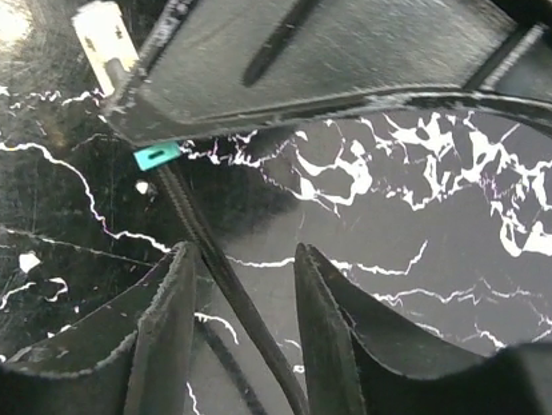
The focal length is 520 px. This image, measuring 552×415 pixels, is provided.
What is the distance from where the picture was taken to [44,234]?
0.183 metres

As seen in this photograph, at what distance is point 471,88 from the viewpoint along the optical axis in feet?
0.340

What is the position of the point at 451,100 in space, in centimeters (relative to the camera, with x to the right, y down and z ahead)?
(3.4, -2.1, 10.3)

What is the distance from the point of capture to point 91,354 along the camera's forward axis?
2.91 inches

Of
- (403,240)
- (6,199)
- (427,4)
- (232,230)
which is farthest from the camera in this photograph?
(403,240)

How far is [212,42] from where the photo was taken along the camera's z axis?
0.371 ft

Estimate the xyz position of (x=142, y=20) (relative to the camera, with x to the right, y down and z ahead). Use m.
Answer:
(-0.053, -0.073, 0.200)

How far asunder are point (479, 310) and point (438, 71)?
0.210 meters

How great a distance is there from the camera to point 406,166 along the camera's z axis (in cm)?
26.2

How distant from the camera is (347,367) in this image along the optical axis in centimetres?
7.1

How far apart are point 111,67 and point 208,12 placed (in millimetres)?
33

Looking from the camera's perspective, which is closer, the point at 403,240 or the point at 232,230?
the point at 232,230

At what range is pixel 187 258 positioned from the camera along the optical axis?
13.2 cm

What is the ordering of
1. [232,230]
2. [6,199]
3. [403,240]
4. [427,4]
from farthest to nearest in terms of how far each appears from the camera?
[403,240]
[232,230]
[6,199]
[427,4]

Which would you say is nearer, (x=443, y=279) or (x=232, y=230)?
(x=232, y=230)

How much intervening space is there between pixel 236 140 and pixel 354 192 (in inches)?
2.50

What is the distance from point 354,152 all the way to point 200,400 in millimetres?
128

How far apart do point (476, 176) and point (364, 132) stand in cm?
7.7

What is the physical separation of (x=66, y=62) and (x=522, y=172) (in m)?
0.248

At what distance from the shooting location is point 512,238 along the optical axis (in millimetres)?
298

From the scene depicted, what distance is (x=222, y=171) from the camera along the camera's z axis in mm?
215

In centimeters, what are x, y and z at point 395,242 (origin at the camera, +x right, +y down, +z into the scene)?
(5.8, 1.7, 25.8)

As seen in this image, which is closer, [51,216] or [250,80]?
[250,80]
